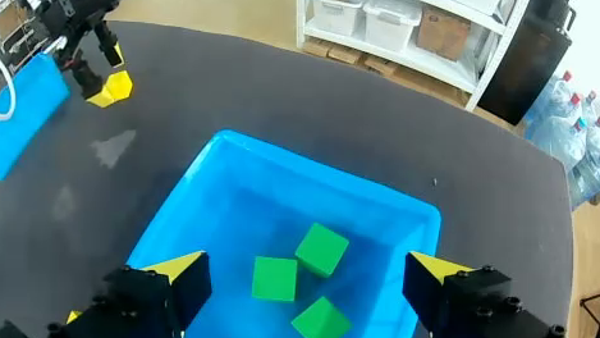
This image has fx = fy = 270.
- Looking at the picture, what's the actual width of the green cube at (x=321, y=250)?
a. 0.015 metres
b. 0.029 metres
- b
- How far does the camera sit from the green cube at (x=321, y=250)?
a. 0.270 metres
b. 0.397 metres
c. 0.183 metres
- c
